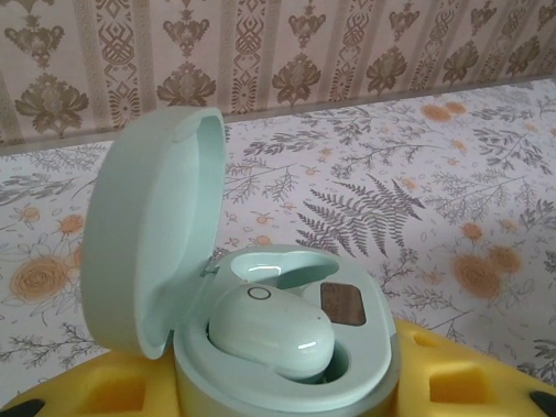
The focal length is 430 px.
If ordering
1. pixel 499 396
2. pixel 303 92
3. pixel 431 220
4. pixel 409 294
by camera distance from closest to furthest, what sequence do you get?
pixel 499 396
pixel 409 294
pixel 431 220
pixel 303 92

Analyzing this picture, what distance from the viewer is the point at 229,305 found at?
0.077 metres

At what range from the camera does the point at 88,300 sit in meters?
0.067

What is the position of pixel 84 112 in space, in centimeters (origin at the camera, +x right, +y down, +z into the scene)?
(-21.1, -10.4, 46.0)

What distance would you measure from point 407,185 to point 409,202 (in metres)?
0.028

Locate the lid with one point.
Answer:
(152,234)

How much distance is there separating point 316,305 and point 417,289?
12.14 inches

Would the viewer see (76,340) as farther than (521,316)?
No

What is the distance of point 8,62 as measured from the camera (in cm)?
39.3

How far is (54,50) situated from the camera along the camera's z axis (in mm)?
402

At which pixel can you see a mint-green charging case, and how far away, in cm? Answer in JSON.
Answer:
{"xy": [294, 387], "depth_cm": 6.8}

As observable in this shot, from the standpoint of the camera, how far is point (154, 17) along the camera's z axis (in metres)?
0.417

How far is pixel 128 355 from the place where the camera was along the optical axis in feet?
0.251

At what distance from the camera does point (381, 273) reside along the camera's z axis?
1.238 feet

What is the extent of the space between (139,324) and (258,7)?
1.480 ft

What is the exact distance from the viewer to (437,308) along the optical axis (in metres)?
0.360

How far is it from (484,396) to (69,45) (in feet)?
1.472

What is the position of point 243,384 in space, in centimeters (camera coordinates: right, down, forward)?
(-0.5, 2.7, 6.7)

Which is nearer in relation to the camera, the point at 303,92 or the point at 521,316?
the point at 521,316
